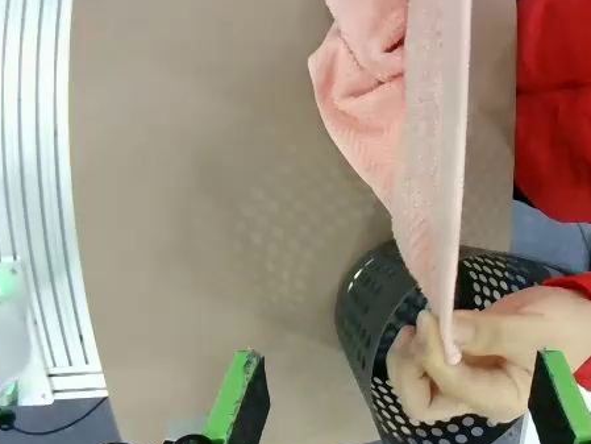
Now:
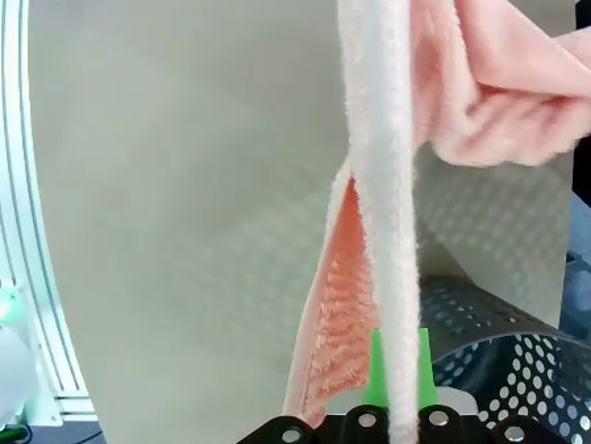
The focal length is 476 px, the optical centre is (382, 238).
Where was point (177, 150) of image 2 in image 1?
[200, 127]
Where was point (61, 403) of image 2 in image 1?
[52, 381]
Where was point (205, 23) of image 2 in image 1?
[230, 23]
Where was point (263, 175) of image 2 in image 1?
[272, 150]
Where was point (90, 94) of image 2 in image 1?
[126, 75]
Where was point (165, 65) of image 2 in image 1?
[194, 55]
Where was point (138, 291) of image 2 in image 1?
[157, 251]
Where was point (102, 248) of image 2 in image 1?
[126, 211]
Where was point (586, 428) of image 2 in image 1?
hidden
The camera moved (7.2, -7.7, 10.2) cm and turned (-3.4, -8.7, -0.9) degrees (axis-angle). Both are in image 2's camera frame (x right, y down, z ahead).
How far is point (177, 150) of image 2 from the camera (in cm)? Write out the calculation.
Match in image 1: (200, 127)
Lens distortion: too large to triangulate
Depth by eye ~ 43.0 cm
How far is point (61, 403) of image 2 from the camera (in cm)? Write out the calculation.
Match in image 1: (52, 381)
Lens distortion: too large to triangulate
Depth by eye ~ 60.5 cm
